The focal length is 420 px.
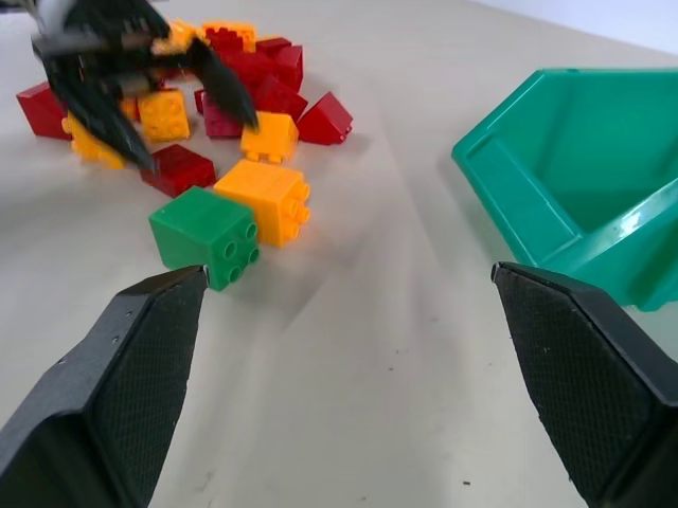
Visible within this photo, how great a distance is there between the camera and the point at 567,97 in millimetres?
233

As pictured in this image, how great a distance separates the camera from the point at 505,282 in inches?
3.87

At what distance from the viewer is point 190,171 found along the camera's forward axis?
0.249 meters

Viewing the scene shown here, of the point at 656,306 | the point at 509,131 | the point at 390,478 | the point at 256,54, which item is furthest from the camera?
the point at 256,54

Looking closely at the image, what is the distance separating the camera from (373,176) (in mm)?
279

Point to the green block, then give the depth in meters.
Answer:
(203, 236), 0.184 meters

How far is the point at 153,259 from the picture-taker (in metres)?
0.214

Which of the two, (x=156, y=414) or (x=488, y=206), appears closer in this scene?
(x=156, y=414)

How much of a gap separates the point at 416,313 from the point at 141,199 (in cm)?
17.5

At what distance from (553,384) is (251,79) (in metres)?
0.314

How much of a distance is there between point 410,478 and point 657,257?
0.135 m

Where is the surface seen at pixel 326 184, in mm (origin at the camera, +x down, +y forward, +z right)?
(-44, 270, -4)

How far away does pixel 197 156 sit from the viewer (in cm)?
26.1

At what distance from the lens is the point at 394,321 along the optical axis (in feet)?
0.619

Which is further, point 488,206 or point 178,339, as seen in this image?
point 488,206

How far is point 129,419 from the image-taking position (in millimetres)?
63

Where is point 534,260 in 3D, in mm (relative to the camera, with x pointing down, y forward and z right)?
(4, 184, 89)

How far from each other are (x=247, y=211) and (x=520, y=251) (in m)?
0.128
